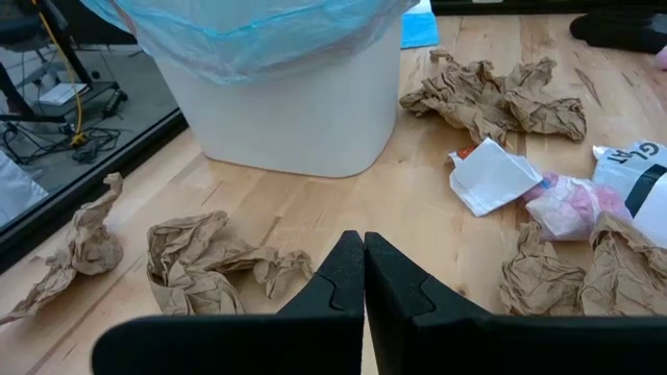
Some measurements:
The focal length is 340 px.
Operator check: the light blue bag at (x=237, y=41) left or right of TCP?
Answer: left
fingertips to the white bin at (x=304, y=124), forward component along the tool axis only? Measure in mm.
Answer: 171 mm
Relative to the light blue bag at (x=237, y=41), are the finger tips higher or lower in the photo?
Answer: lower
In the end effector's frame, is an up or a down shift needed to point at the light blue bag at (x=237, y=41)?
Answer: up
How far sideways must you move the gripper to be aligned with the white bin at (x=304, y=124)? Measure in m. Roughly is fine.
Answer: left: 0.04 m
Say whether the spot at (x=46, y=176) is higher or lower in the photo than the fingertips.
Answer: higher
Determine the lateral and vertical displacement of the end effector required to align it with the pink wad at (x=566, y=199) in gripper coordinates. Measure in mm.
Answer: right: 139 mm, down: 24 mm
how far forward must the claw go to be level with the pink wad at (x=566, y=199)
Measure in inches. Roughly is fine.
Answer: 4 in
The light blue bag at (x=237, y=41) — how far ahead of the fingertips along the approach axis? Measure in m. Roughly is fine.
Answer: 0.13 m
